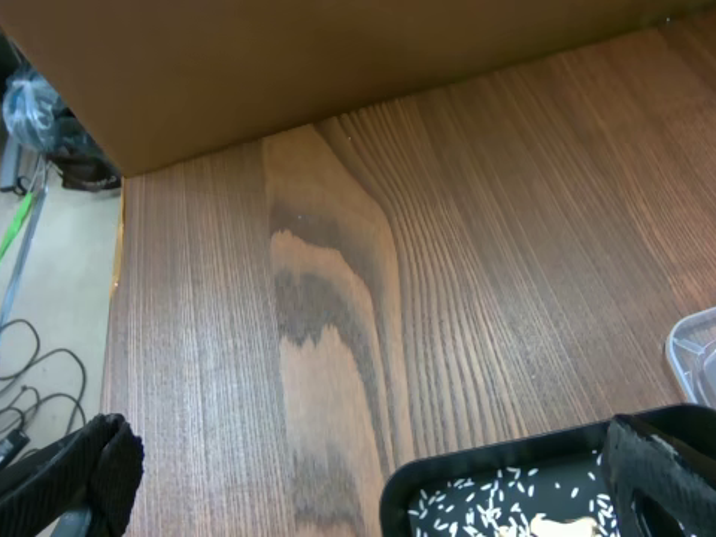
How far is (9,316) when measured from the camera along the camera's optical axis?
1463 mm

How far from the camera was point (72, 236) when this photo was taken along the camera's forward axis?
1.562m

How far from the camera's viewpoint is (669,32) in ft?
1.366

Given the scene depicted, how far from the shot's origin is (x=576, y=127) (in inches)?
15.32

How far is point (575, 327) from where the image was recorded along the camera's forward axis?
0.312 metres

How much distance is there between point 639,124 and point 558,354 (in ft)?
0.680

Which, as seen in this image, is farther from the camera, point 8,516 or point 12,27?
point 12,27

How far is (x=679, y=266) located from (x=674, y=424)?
4.80 inches

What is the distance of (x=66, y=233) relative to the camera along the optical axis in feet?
5.169

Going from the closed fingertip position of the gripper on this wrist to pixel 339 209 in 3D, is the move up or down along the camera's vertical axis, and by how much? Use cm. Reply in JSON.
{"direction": "up", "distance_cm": 8.3}

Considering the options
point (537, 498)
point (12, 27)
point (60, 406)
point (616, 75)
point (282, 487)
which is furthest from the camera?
point (60, 406)

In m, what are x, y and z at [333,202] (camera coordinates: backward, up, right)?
(-0.407, 0.056, -0.020)

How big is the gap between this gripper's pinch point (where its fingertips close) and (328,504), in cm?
23.0

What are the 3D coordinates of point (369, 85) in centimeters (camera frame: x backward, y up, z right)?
(-43.5, 16.4, 1.0)

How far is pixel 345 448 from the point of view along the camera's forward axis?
1.015 feet

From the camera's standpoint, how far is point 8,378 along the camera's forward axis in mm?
1353

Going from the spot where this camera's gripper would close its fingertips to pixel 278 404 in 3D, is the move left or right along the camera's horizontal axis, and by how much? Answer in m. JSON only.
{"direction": "left", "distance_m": 0.057}

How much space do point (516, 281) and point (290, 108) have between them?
254mm

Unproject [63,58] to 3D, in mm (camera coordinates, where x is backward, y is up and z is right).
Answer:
(-370, 159, -223)

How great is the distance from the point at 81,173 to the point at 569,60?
1.533 metres

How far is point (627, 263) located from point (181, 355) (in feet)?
1.078

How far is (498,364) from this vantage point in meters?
0.312

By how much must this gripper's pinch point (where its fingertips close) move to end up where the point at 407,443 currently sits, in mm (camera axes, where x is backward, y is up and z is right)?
(-207, -76, 29)

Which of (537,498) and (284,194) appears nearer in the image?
(537,498)

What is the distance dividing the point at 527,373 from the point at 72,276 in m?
1.519

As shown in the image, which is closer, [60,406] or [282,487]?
[282,487]

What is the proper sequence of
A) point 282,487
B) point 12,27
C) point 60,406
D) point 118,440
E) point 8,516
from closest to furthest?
point 8,516, point 118,440, point 282,487, point 12,27, point 60,406
